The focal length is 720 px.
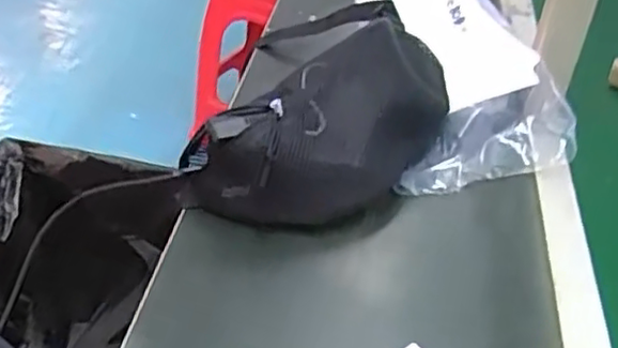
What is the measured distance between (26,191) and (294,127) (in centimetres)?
42.2

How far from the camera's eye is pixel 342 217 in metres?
0.60

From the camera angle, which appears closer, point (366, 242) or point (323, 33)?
point (366, 242)

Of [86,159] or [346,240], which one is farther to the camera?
[86,159]

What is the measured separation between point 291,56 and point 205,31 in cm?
95.2

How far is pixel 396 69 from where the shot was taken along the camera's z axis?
0.67 metres

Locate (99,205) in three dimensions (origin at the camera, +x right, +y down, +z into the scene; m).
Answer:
(-0.255, 0.038, 0.883)

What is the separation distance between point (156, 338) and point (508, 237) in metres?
0.29

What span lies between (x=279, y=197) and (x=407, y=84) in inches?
6.68

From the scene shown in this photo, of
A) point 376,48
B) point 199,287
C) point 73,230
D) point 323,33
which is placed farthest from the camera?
point 73,230

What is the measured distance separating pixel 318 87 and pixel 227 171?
0.388ft

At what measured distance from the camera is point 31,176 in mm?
867

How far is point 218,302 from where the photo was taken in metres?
0.55

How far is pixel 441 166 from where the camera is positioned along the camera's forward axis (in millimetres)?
657

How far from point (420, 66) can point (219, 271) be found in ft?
0.89

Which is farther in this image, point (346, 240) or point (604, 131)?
point (604, 131)

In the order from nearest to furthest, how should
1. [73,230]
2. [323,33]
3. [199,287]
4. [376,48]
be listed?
1. [199,287]
2. [376,48]
3. [323,33]
4. [73,230]

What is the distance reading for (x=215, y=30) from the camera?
170.9 centimetres

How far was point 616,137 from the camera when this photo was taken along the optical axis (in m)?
0.81

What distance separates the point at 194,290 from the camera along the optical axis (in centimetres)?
56.2

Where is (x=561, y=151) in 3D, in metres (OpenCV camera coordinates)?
(0.229, -0.020, 0.641)

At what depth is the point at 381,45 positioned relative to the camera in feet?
2.20
